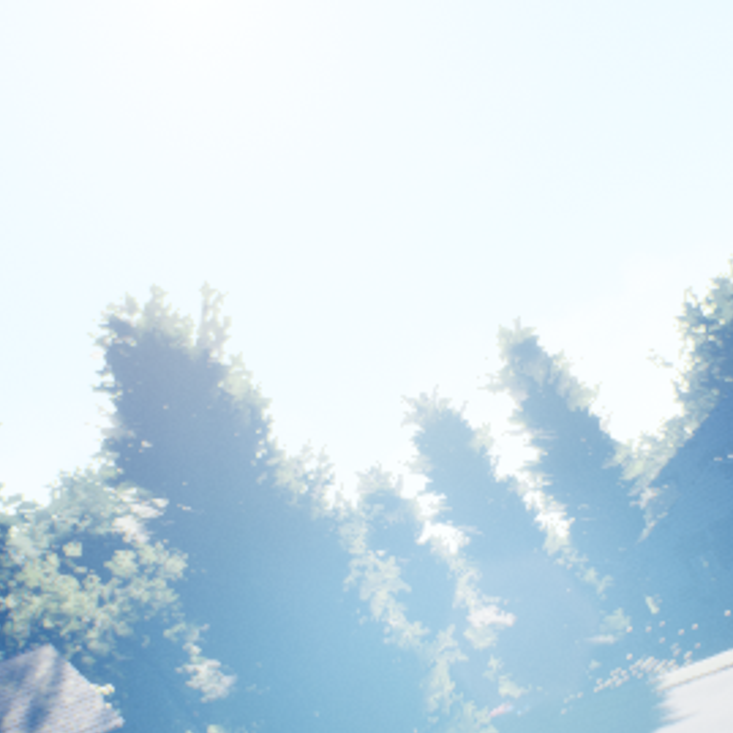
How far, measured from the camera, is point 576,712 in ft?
109

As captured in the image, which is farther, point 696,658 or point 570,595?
point 570,595

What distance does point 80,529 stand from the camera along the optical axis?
65.6m

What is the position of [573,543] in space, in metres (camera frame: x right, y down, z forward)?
(15.30, 13.38, 61.43)

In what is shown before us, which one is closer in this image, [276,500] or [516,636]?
[276,500]

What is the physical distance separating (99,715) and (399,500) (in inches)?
1673

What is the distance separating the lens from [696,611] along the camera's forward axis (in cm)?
3476

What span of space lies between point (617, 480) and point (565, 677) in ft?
92.6

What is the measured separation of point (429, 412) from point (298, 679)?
2248cm

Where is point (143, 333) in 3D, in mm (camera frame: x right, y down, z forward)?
(-5234, -526, 21819)

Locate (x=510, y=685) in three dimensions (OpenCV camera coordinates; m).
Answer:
(6.70, 14.89, 37.95)

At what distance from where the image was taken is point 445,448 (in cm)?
4009

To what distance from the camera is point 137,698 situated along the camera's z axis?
63999 mm

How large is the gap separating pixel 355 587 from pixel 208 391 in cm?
634

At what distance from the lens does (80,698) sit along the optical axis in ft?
93.0

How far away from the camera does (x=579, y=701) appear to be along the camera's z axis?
36136 mm

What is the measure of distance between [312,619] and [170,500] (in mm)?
4700

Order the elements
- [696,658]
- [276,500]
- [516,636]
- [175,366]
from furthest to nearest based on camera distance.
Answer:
[516,636]
[696,658]
[175,366]
[276,500]

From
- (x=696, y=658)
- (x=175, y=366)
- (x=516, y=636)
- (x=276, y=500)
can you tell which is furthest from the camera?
(x=516, y=636)

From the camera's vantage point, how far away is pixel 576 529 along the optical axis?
61168mm

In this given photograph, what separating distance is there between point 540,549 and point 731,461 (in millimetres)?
9300

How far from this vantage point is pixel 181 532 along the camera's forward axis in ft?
72.1
